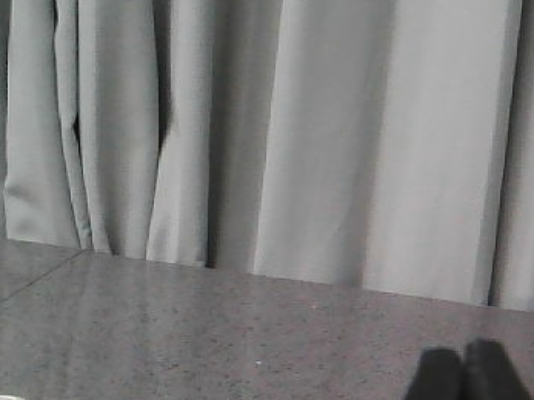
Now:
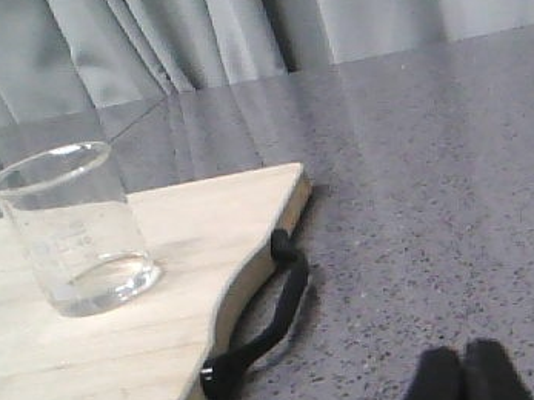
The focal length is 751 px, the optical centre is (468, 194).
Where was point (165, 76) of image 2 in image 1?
[87, 232]
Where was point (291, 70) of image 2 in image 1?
[209, 265]
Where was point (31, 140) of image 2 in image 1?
out of view
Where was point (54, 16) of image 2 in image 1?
[5, 142]
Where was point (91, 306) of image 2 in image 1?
out of view
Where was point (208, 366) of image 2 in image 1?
out of view
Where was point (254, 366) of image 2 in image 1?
out of view
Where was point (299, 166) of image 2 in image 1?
out of view
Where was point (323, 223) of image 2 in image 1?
out of view
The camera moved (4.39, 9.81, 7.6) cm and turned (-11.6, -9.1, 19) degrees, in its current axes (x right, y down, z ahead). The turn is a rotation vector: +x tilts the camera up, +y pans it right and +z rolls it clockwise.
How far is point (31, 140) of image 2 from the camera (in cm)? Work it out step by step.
Match in image 1: out of view, so can't triangulate
Depth ≈ 69.7 cm
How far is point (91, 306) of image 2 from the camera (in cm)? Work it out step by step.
Match in image 1: out of view, so can't triangulate
Depth ≈ 31.5 cm
